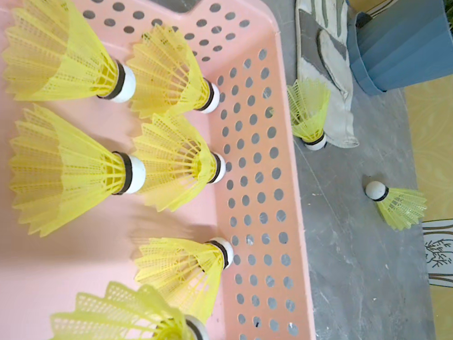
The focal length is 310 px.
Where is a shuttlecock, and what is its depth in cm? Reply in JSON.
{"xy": [68, 172], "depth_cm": 15.1}
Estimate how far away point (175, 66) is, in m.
0.216
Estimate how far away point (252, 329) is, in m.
0.241
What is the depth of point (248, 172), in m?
0.248
